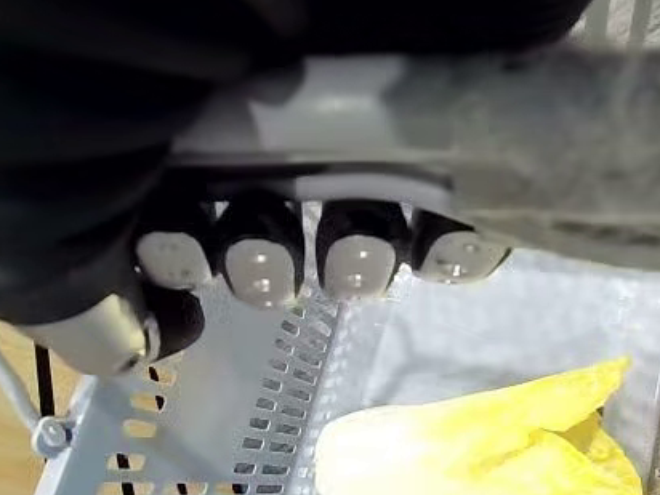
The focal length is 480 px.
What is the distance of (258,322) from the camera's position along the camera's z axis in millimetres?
285

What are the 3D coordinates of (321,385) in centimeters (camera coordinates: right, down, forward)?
(-0.6, 10.4, 35.7)

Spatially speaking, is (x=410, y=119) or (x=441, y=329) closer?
(x=410, y=119)

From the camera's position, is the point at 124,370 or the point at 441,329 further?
the point at 441,329

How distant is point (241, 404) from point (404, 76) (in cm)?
25.1

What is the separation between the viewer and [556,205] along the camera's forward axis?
0.068 meters

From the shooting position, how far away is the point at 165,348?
0.101 meters

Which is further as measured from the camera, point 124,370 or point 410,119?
point 124,370

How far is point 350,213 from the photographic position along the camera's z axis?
85mm

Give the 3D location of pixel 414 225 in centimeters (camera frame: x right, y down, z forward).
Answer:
(1.5, -0.4, 9.2)

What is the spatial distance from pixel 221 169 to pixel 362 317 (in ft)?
0.983

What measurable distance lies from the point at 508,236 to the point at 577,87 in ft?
0.070

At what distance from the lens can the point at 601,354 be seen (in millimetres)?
288

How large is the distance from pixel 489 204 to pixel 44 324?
0.072 metres

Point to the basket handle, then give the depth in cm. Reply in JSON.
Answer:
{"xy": [603, 136], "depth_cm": 6.3}

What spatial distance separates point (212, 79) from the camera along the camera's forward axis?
0.063 metres

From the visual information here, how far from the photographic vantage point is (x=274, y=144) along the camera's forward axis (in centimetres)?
7.2

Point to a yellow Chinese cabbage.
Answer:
[494, 474]

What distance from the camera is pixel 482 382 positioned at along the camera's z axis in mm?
311
